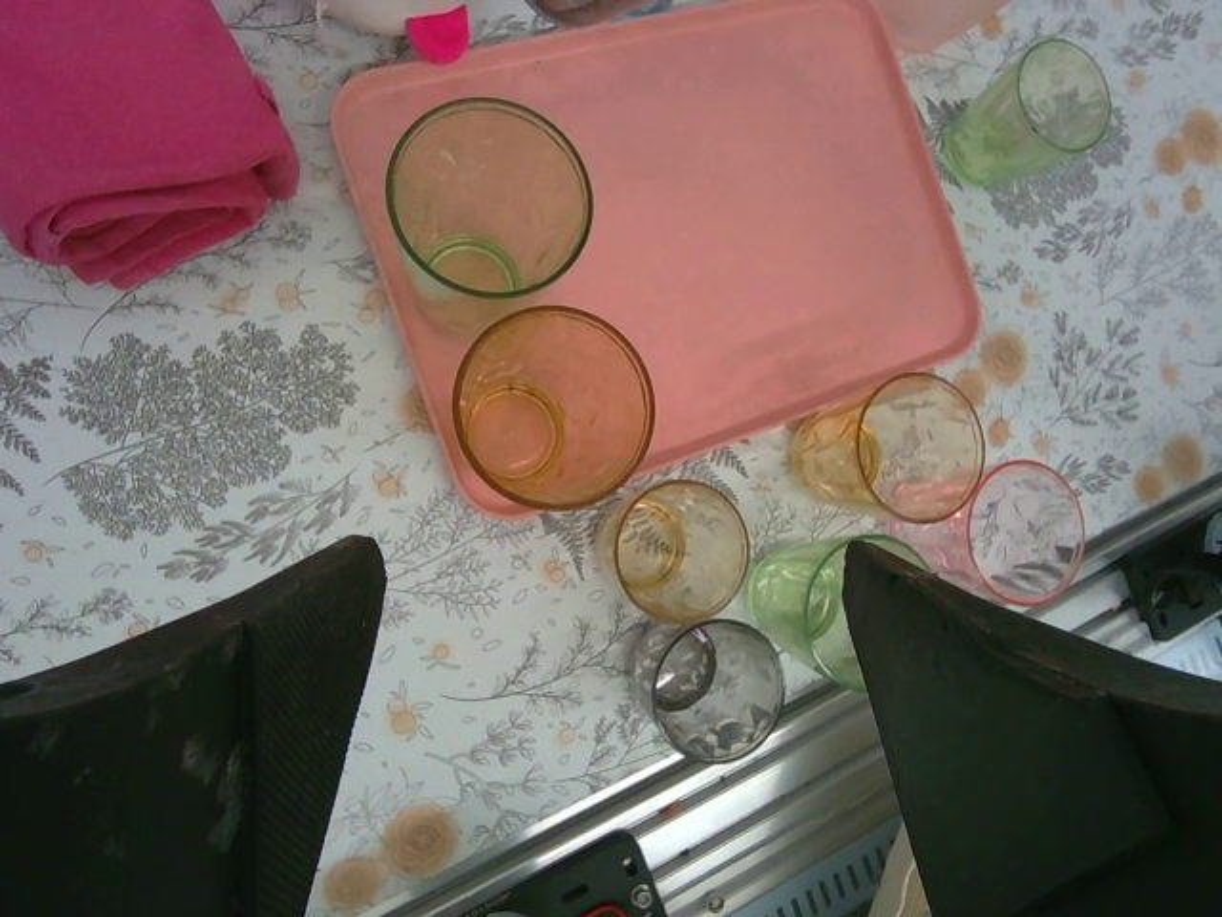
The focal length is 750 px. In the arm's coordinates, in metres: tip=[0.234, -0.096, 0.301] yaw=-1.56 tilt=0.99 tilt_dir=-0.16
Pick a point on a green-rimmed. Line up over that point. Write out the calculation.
Green-rimmed: pixel (489, 199)
Where the gripper would land: (483, 541)
Offset right in the image ≈ -0.006 m
Offset up in the image ≈ 0.175 m
Image right, in the arm's axes = (cos(yaw), sin(yaw)) = (cos(-1.56), sin(-1.56)) = (0.011, -1.000)
Image up, in the arm's axes = (-sin(yaw), cos(yaw)) = (1.000, 0.011)
Move = offset right · image right + offset up · image up = -0.006 · (0.011, -1.000) + 0.175 · (1.000, 0.011) = (0.175, 0.008) m
Target = tip + move = (0.234, -0.096) + (0.175, 0.008) = (0.409, -0.088) m
Distance to move = √(0.175² + 0.008²) = 0.175 m
Already lined up (within 0.02 m)? 0.175 ≥ 0.02, so no
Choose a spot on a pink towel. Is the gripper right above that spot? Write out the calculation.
Pink towel: pixel (146, 144)
Where the gripper would land: (483, 541)
Offset right in the image ≈ -0.161 m
Offset up in the image ≈ 0.177 m
Image right, in the arm's axes = (cos(yaw), sin(yaw)) = (cos(-1.56), sin(-1.56)) = (0.011, -1.000)
Image up, in the arm's axes = (-sin(yaw), cos(yaw)) = (1.000, 0.011)
Move = offset right · image right + offset up · image up = -0.161 · (0.011, -1.000) + 0.177 · (1.000, 0.011) = (0.175, 0.163) m
Target = tip + move = (0.234, -0.096) + (0.175, 0.163) = (0.409, 0.067) m
Distance to move = √(0.175² + 0.163²) = 0.239 m
Lined up (within 0.02 m)? 0.239 ≥ 0.02, so no
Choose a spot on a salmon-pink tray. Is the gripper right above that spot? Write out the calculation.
Salmon-pink tray: pixel (774, 256)
Where the gripper would land: (483, 541)
Offset right in the image ≈ 0.184 m
Offset up in the image ≈ 0.185 m
Image right, in the arm's axes = (cos(yaw), sin(yaw)) = (cos(-1.56), sin(-1.56)) = (0.011, -1.000)
Image up, in the arm's axes = (-sin(yaw), cos(yaw)) = (1.000, 0.011)
Move = offset right · image right + offset up · image up = 0.184 · (0.011, -1.000) + 0.185 · (1.000, 0.011) = (0.187, -0.182) m
Target = tip + move = (0.234, -0.096) + (0.187, -0.182) = (0.421, -0.278) m
Distance to move = √(0.187² + (-0.182)²) = 0.261 m
Lined up (within 0.02 m)? 0.261 ≥ 0.02, so no
